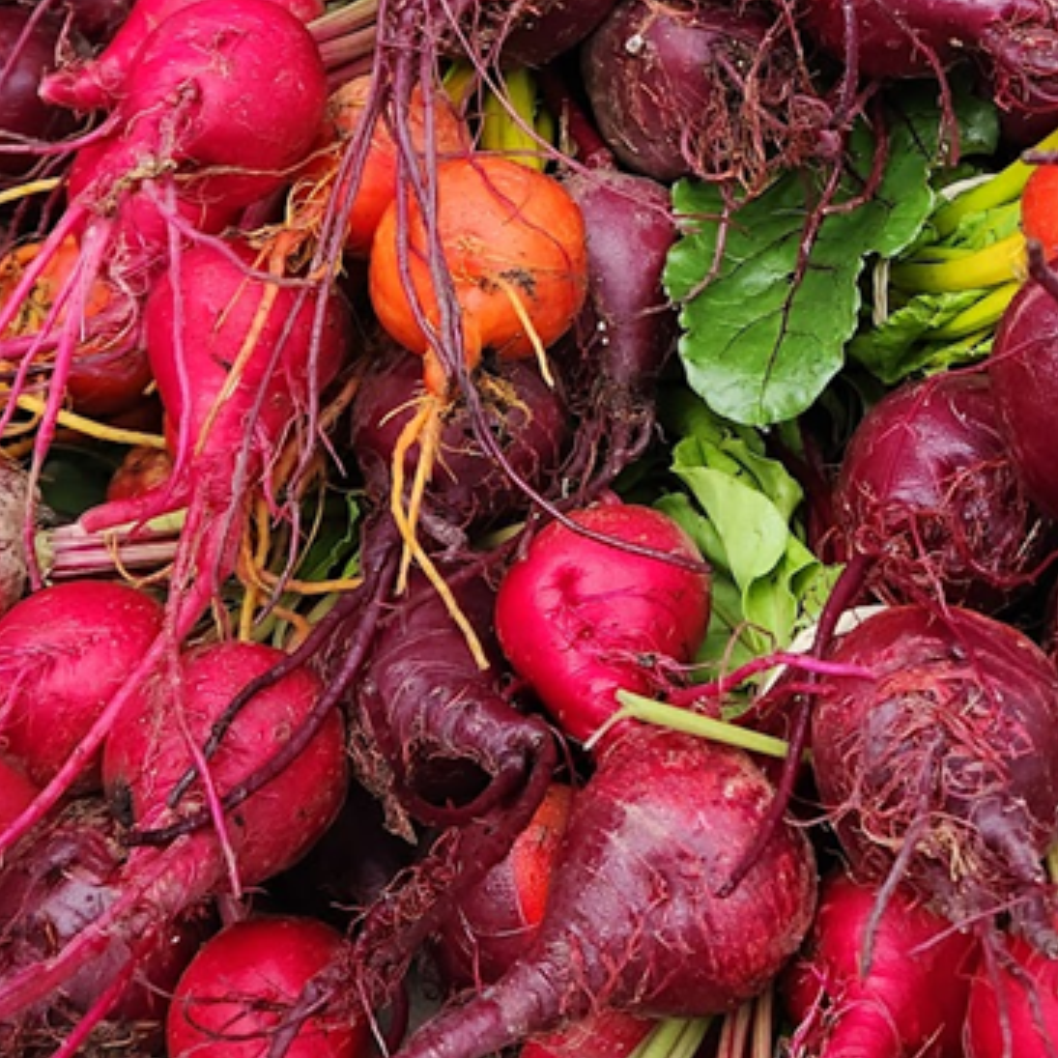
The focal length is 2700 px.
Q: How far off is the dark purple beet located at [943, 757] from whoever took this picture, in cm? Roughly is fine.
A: 58 cm.
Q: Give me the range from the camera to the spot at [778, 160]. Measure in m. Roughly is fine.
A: 0.70 m.
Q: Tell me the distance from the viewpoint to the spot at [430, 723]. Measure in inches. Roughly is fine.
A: 25 in.
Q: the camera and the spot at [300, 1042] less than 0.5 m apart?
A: No.
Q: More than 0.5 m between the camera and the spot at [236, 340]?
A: Yes.
